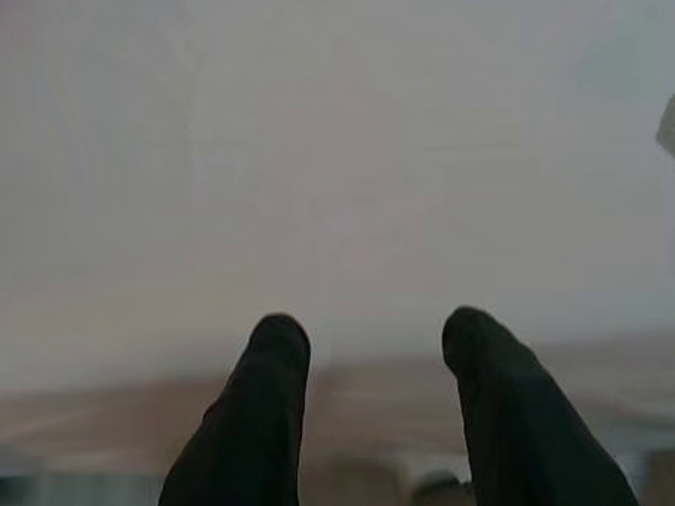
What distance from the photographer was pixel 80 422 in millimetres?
252

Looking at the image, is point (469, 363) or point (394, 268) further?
point (394, 268)

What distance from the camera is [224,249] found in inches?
9.73

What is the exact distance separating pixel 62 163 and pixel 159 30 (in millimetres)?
81

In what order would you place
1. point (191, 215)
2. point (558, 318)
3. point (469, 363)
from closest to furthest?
point (469, 363), point (558, 318), point (191, 215)

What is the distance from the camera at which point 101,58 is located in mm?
295

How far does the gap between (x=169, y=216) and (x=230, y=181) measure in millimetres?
30

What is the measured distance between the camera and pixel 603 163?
228mm

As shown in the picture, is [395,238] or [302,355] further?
[395,238]

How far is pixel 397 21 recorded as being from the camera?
268 millimetres

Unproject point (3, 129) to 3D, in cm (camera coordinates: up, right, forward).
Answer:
(6.0, -16.3, 29.0)

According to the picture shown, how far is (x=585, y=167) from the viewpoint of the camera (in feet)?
0.752

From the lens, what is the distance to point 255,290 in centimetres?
23.9

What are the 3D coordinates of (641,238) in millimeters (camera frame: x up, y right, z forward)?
(5, 110, 217)

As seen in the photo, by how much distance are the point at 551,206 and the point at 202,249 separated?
0.457 ft

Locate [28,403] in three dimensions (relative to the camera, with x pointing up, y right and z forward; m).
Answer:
(-0.062, -0.127, 0.248)

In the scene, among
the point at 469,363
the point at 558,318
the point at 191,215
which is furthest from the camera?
the point at 191,215

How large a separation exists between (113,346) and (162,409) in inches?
1.26

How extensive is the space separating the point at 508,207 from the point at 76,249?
18.2cm

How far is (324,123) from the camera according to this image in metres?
0.258

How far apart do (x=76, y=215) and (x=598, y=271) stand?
217 millimetres

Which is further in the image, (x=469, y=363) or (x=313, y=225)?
(x=313, y=225)

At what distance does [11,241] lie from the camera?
0.268m
